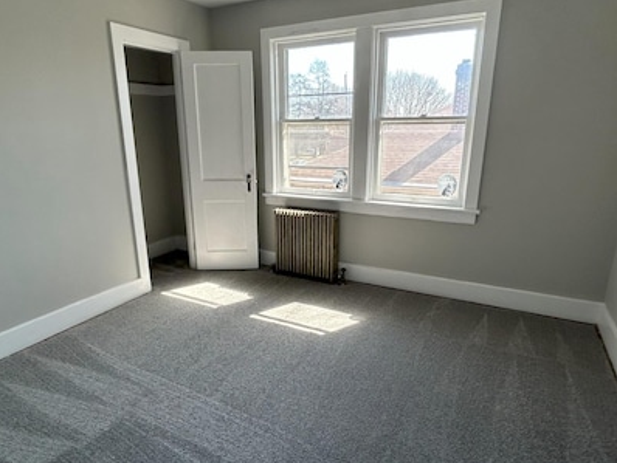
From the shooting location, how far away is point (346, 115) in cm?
359

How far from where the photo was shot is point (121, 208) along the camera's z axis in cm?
326

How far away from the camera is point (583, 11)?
8.75 feet

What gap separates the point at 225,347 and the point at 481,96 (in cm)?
255

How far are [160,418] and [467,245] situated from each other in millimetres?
2561

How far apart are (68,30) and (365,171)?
7.97 ft

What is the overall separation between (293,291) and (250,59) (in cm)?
211

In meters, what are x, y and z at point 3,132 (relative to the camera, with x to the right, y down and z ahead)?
(-1.89, -0.61, 2.45)

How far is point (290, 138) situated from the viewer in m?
3.87

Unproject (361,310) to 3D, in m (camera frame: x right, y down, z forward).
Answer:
(0.42, 0.64, 3.21)

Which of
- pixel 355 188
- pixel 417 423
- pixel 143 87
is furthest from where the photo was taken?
pixel 143 87

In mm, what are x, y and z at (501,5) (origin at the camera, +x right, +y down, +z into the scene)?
(1313, -1542, 2858)

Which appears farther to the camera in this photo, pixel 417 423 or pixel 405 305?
pixel 405 305

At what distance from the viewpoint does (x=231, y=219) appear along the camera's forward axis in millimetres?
3963

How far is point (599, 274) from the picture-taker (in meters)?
2.93

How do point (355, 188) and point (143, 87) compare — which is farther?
point (143, 87)

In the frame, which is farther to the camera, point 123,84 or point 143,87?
point 143,87

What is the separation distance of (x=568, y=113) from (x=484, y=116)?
1.69 ft

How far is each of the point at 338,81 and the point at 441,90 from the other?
0.87 metres

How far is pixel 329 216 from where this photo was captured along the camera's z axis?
3.66 meters

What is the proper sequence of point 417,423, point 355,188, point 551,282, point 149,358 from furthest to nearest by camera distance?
1. point 355,188
2. point 551,282
3. point 149,358
4. point 417,423

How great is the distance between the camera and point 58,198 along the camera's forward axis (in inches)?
110

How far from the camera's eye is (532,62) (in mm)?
2849
